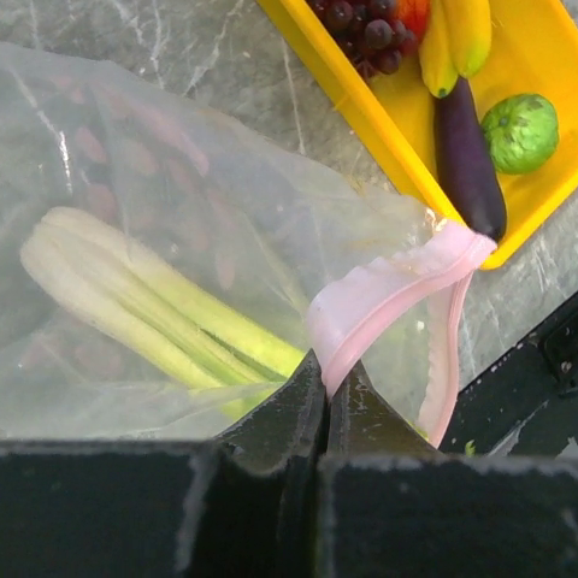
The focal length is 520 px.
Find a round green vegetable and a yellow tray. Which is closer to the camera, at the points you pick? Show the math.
Round green vegetable: pixel (520, 119), depth ≈ 45.3 cm
Yellow tray: pixel (542, 60), depth ≈ 52.2 cm
Compare the depths: 45.3 < 52.2
Answer: round green vegetable
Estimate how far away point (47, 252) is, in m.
0.36
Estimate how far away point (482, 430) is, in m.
0.48
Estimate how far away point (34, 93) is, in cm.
36.7
